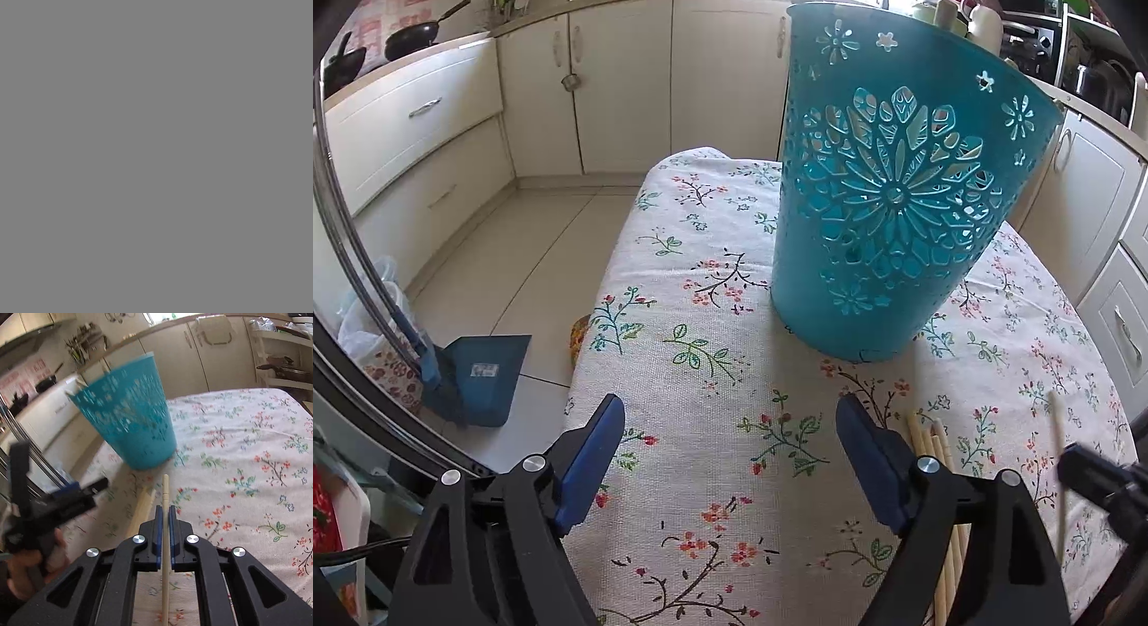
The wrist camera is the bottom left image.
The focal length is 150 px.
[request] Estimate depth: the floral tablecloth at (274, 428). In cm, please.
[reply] 18.4 centimetres
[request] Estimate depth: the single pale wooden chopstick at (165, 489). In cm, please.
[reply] 14.5 centimetres
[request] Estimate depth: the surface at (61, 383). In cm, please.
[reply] 94.9 centimetres
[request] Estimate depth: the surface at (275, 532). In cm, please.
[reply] 10.0 centimetres
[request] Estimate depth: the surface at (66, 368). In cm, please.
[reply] 136.2 centimetres
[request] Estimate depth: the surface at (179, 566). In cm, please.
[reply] 6.3 centimetres
